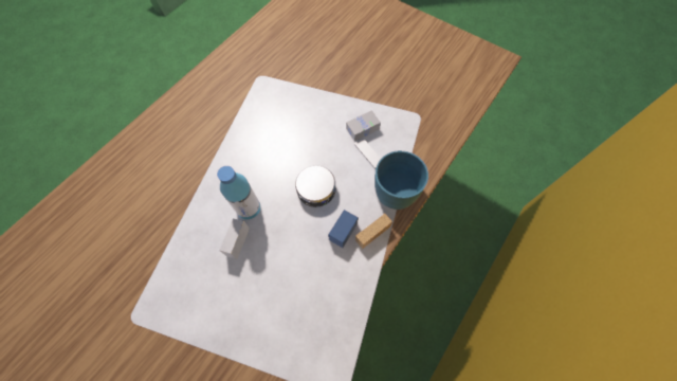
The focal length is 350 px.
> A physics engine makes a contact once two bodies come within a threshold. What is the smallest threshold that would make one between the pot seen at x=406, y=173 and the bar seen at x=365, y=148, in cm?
2.0
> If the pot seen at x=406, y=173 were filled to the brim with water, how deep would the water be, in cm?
7.3
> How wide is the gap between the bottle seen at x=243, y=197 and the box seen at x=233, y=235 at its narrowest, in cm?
1.6
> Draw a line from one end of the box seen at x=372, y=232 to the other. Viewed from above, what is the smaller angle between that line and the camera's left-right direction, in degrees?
38
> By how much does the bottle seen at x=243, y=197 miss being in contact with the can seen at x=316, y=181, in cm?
8.0
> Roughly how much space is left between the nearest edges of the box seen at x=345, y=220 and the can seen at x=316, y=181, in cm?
4.2
